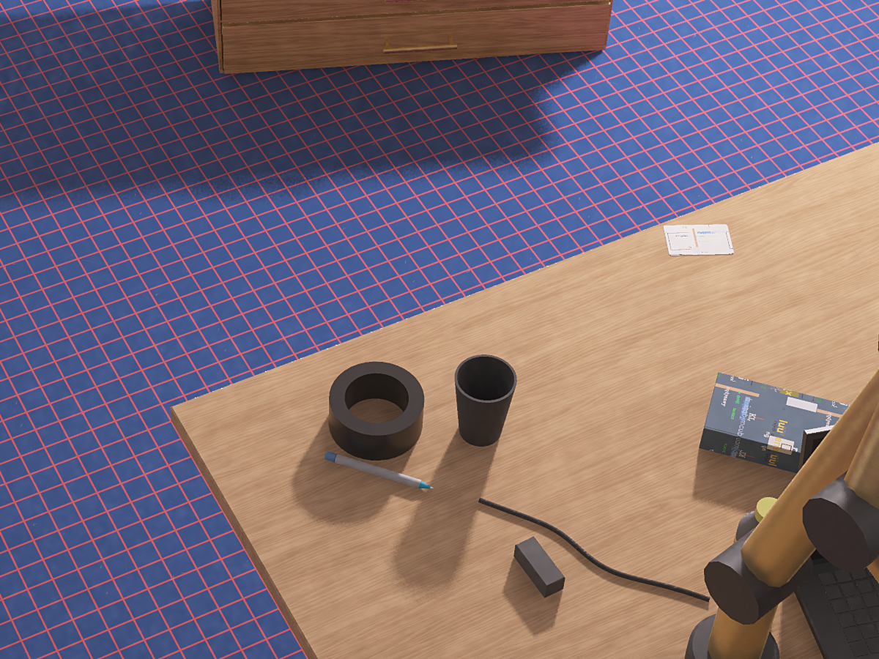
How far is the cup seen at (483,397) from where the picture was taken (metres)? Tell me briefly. Roughly 2.32 m.
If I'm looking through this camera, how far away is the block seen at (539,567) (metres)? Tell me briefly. The block seen at (539,567) sits about 2.17 m away.
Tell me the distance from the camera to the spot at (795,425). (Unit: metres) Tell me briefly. 2.31 m, roughly.
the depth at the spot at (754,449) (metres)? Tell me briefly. I'd say 2.30 m.
